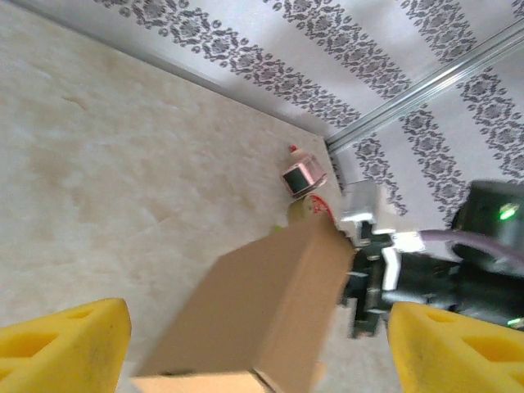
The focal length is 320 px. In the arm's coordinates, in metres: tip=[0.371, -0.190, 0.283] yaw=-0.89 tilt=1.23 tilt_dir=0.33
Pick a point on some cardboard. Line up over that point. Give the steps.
Cardboard: pixel (248, 332)
Going straight down, the gripper lands at: (21, 386)
Gap right in the picture ≈ 0.075 m
Gap up in the picture ≈ 0.023 m
Picture right, in the arm's axes = (cos(yaw), sin(yaw)) = (cos(-0.89), sin(-0.89)) = (0.629, -0.777)
Picture up, in the arm's axes = (-sin(yaw), cos(yaw)) = (0.777, 0.629)
Move = gap right × picture right + gap up × picture up = 0.075 × (0.629, -0.777) + 0.023 × (0.777, 0.629) = (0.065, -0.044) m
Goal = tip + move = (0.371, -0.190) + (0.065, -0.044) = (0.436, -0.234) m
Length of the move = √(0.065² + (-0.044)²) = 0.078 m
Lined up before the move (within 0.02 m)? 0.078 ≥ 0.02, so no
